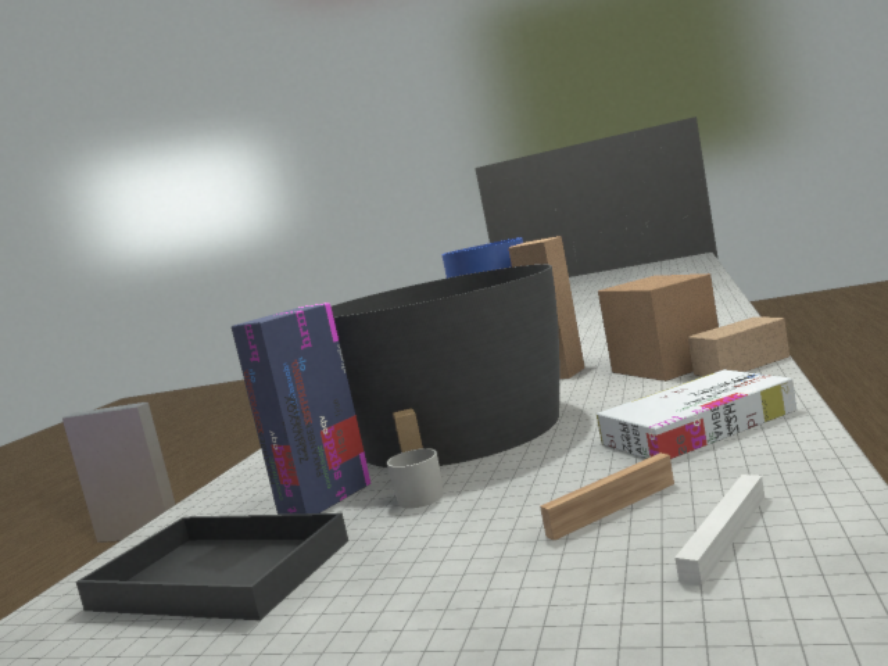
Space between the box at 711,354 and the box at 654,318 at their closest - 0.010 m
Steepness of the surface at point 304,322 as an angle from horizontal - 90 degrees
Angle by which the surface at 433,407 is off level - 81 degrees
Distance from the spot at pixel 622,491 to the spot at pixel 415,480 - 0.144 m
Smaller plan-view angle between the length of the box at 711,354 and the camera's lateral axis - 22 degrees
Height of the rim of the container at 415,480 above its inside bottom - 0.024 m
